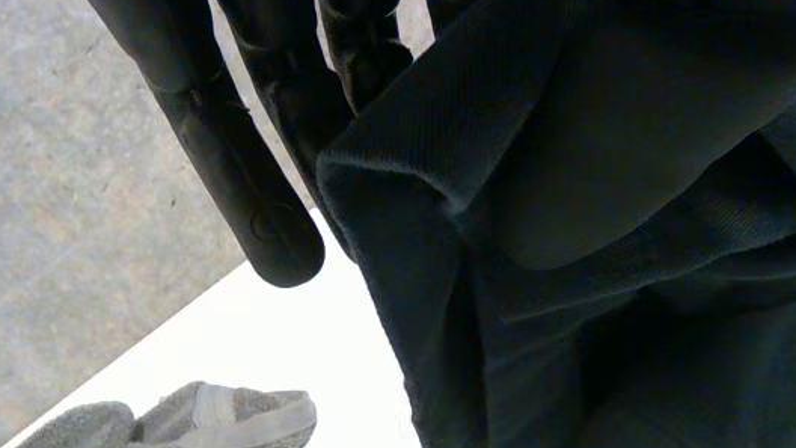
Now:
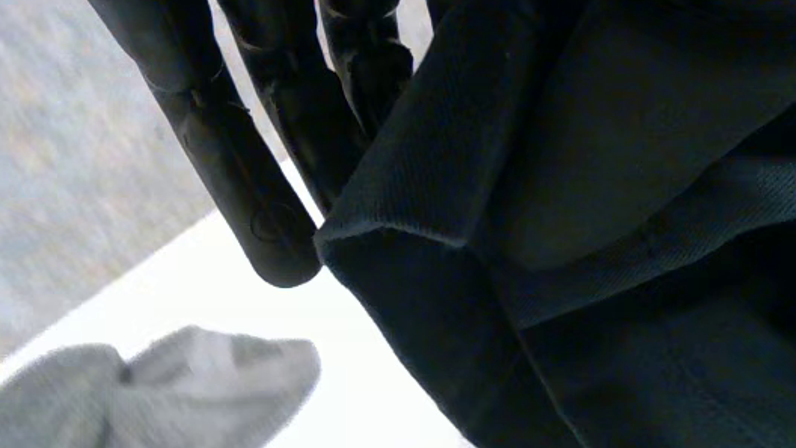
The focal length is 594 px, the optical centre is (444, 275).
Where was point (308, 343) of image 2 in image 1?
[303, 394]
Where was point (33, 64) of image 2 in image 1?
[59, 146]
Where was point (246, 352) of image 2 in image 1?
[246, 405]
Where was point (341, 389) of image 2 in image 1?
[334, 438]
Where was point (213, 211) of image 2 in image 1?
[225, 273]
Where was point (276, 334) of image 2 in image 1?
[274, 387]
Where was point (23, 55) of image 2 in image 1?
[50, 139]
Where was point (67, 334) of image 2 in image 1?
[85, 394]
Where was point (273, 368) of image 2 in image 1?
[270, 420]
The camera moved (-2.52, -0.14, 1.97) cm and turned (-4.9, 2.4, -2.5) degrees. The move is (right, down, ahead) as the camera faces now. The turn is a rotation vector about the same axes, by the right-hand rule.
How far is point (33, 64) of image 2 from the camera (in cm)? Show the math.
In image 1: (59, 146)
Lens distortion: small
Corrected for the turn = (59, 146) rotated by (4.9, -2.4, 2.5) degrees = (20, 69)
Shift in x = 20 - 33 = -13 px
Pixels from centre = 20 - 444 = -424 px
Depth = (focal length · move right - pixels from centre · move ahead) / shift = (594 · (-2.52) - (-424) · 1.97) / (-13) = (-1496.88 - (-835.28)) / (-13) = -661.6 / (-13) = 50.9 cm
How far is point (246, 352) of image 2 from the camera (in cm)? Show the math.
In image 1: (246, 405)
Lens distortion: small
Corrected for the turn = (246, 405) rotated by (4.9, -2.4, 2.5) degrees = (217, 345)
Shift in x = 217 - 246 = -29 px
Pixels from centre = 217 - 444 = -227 px
Depth = (focal length · move right - pixels from centre · move ahead) / shift = (594 · (-2.52) - (-227) · 1.97) / (-29) = (-1496.88 - (-447.19)) / (-29) = -1049.69 / (-29) = 36.2 cm
